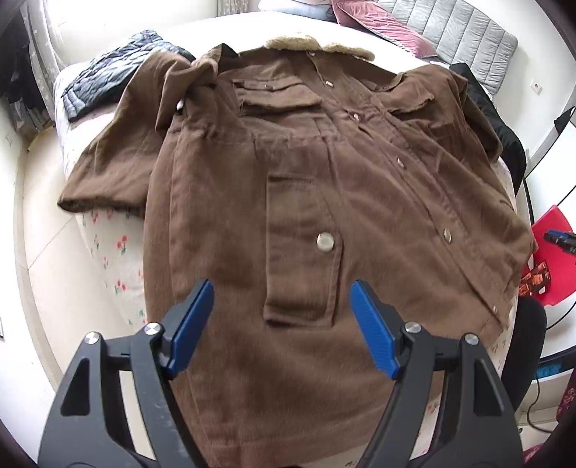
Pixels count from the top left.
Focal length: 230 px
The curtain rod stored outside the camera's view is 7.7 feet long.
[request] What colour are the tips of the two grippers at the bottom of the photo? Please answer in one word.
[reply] Blue
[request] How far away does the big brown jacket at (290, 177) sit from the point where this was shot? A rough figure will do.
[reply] 21 centimetres
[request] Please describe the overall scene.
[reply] A large garment with buttons and pockets is spread out on a surface with a white, patterned cover. Two black grippers with blue tips reach in from the bottom of the view. Other fabric items, including a quilted grey one and a pink one, lie near the far edge.
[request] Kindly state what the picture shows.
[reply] The picture shows a pair of robotic grippers in front of a buttoned garment laid out on a covered surface.
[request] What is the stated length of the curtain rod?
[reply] 7.7 feet
